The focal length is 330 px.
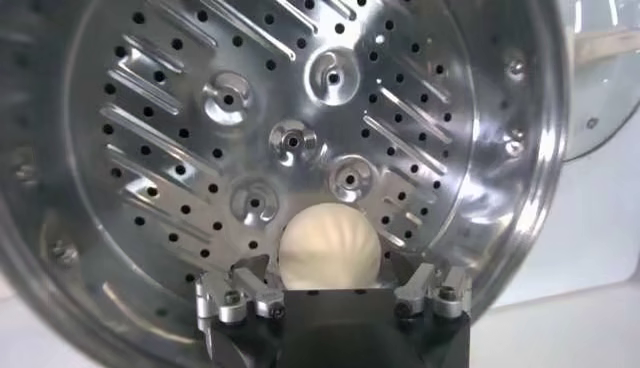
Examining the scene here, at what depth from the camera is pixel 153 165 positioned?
21.4 cm

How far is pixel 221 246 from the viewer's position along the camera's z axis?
9.48 inches

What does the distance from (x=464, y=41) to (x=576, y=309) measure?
50.1 centimetres

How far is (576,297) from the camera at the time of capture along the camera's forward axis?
0.519 m

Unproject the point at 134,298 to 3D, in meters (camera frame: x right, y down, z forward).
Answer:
(-0.118, 0.068, 0.205)

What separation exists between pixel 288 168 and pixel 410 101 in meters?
0.101

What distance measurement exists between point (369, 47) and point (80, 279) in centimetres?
22.7

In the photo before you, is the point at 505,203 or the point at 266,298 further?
the point at 505,203

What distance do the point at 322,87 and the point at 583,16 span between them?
0.394 metres

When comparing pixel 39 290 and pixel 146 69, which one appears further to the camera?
pixel 146 69

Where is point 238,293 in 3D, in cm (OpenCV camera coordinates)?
(-4.0, 4.9, 15.5)

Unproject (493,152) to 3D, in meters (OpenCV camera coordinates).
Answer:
(0.123, -0.027, 0.236)

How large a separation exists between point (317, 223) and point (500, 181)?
13.3 centimetres

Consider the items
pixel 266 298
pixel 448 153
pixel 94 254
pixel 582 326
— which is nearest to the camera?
pixel 266 298

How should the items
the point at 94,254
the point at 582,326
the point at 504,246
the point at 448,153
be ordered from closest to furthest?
the point at 94,254
the point at 504,246
the point at 448,153
the point at 582,326

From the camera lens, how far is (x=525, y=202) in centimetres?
21.6

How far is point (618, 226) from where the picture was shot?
50.9 cm

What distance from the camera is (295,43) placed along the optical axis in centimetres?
21.5

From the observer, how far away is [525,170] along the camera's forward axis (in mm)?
218

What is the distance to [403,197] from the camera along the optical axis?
9.89 inches

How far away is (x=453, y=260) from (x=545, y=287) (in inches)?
14.70

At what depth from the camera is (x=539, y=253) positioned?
1.609ft

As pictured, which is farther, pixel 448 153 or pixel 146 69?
pixel 448 153
